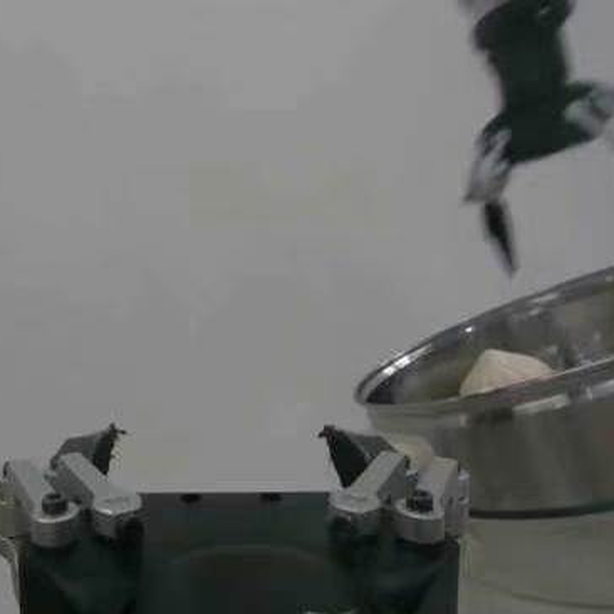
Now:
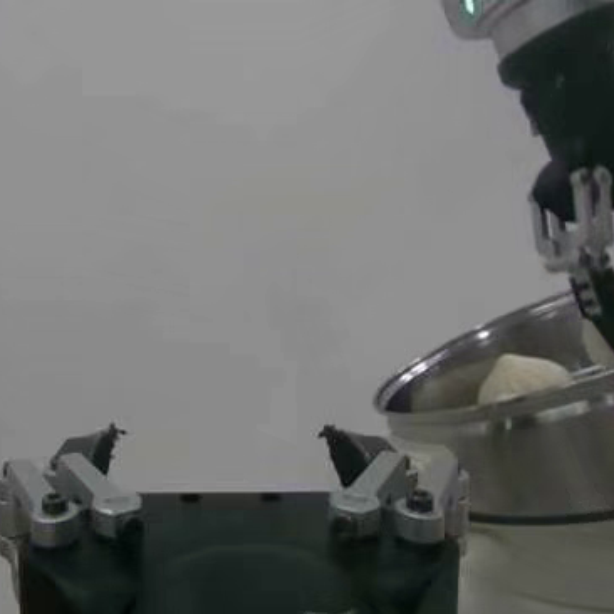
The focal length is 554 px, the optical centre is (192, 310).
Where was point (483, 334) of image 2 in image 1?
[467, 330]
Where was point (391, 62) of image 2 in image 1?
[383, 54]
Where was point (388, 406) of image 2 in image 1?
[368, 398]
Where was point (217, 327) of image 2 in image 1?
[201, 318]
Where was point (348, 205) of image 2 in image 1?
[335, 197]
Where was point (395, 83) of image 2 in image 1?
[386, 75]
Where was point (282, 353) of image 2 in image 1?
[266, 345]
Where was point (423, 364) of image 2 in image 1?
[406, 358]
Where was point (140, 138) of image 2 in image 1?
[127, 123]
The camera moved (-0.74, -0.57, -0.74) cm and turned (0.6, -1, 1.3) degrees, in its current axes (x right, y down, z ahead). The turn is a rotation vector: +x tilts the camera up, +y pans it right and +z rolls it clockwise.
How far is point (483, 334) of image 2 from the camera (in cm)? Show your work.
Match in image 1: (467, 330)
Lens distortion: small
Without the rotation = (467, 330) rotated by (-0.6, 1, -1.3) degrees = (480, 330)
Parallax in y = 330 − 334 = -4 px, too small to triangulate
Depth ≈ 51.4 cm
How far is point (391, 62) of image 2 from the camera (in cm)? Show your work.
Match in image 1: (383, 54)
Lens distortion: small
Without the rotation = (383, 54) rotated by (-0.6, 1, -1.3) degrees = (387, 55)
Parallax in y = 55 − 62 = -7 px, too small to triangulate
Depth ≈ 67.9 cm
